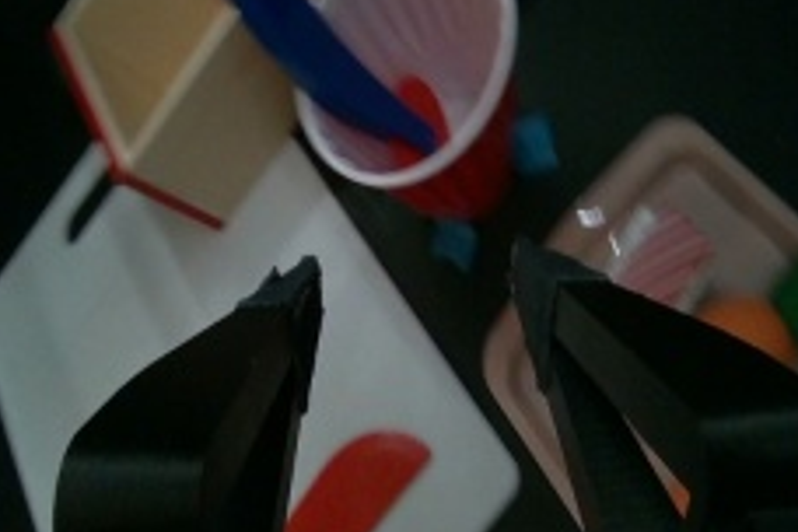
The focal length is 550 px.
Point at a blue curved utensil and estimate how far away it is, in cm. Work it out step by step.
Position in the image: (274, 8)
Edge pixels: (270, 51), (319, 11)
Apparent size = √((319 − 270)² + (51 − 11)²) = 63 px
True size ≈ 2.5 cm
Distance from the camera = focal length × true size ÷ apparent size = 550 × 2.5 ÷ 63 = 21.8 cm
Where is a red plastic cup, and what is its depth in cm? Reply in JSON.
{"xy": [414, 29], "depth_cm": 28.7}
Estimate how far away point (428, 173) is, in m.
0.21
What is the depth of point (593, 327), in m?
0.10
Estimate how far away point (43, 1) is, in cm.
52.9
